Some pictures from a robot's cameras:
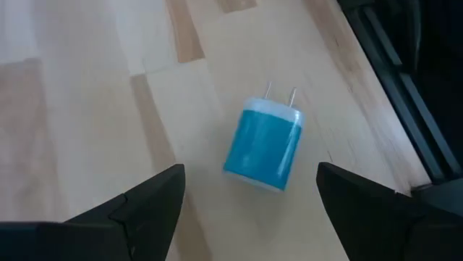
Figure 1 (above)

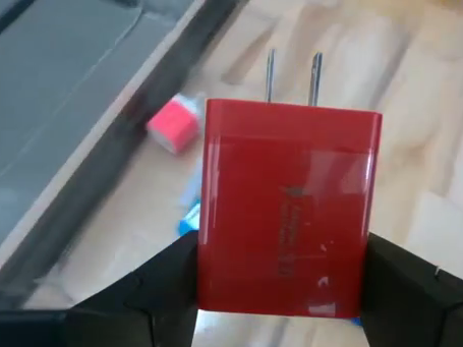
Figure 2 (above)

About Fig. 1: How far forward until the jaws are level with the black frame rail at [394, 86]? 5.1 cm
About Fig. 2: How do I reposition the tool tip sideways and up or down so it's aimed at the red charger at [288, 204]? 0.0 cm right, then 2.3 cm up
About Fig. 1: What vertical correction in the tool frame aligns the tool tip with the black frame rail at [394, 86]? 3.3 cm up
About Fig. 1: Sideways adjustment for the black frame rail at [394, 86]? 9.2 cm right
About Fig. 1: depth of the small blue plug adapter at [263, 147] 9.9 cm
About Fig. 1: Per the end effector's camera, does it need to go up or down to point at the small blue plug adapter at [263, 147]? up
